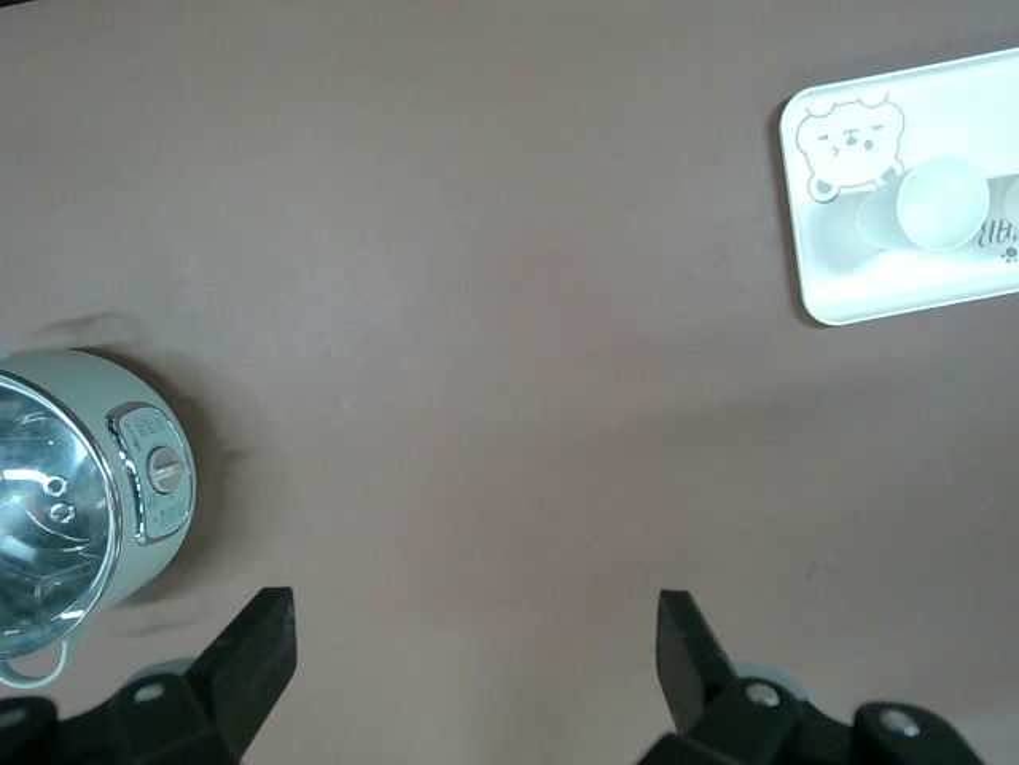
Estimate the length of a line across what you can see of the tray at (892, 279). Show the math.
Physical size ≈ 22.1 cm
Edges: (891, 74), (934, 306)
Size in pixels = √((934 − 891)² + (306 − 74)²) = 236 px
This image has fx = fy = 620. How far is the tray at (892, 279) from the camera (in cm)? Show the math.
Distance = focal length × physical size / size in pixels = 620 × 22.1 / 236 = 58.1 cm
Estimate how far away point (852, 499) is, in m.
0.616
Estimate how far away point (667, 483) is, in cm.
61.3
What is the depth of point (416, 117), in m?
0.574
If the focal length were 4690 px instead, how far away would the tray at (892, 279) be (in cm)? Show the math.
Distance = focal length × physical size / size in pixels = 4690 × 22.1 / 236 = 439.2 cm
